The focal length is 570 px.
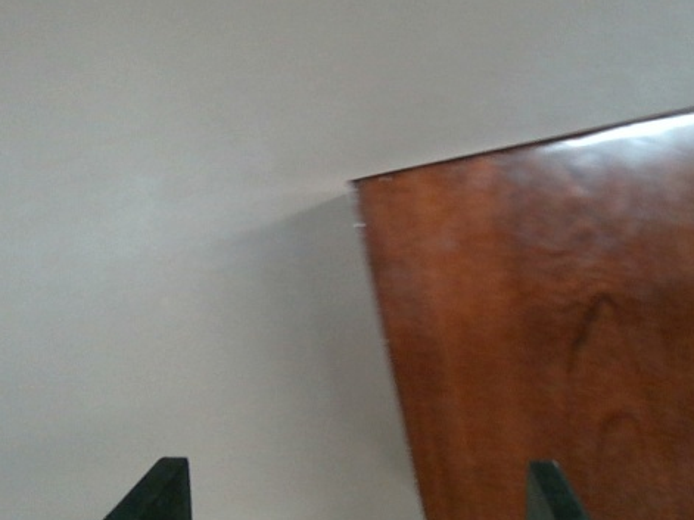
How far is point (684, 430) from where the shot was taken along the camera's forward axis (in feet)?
1.295

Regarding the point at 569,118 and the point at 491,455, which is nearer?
the point at 491,455

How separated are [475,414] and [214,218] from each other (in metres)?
0.344

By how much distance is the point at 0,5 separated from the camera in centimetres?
59.6

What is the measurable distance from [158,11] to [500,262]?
1.430 feet

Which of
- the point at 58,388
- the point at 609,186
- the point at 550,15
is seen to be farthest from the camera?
the point at 58,388

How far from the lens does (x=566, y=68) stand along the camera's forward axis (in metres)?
0.584

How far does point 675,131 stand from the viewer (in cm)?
37.9

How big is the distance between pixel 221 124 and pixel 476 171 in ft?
1.024

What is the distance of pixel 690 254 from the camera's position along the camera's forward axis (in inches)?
15.14

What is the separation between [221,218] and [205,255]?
0.042 meters

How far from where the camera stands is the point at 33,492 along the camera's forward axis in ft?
2.077

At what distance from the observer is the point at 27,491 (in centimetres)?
63.3

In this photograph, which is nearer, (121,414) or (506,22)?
(506,22)

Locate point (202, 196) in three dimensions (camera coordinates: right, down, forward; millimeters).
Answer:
(-147, -65, 604)

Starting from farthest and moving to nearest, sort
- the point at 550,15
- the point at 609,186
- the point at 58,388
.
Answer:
1. the point at 58,388
2. the point at 550,15
3. the point at 609,186

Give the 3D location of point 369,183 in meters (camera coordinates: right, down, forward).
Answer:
(0.016, -0.052, 0.390)

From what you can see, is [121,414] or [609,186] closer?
[609,186]

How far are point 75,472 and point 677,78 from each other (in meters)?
0.770

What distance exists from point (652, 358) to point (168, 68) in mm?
519

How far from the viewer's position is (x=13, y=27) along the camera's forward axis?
1.959 ft

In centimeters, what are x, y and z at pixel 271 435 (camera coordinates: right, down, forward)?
(-8.0, 19.0, 62.1)

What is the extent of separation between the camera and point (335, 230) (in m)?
0.603
